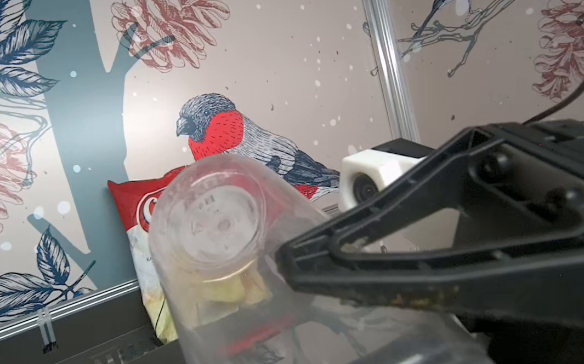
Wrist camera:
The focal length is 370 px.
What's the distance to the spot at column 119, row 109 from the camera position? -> about 54.9 centimeters
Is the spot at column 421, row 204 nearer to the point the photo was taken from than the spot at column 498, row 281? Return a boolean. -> false
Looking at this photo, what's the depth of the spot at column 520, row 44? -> about 65.5 centimeters
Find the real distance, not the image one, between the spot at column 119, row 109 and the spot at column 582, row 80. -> about 69.6 centimeters
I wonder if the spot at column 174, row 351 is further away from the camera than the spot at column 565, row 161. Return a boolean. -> true
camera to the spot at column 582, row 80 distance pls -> about 60.4 centimeters
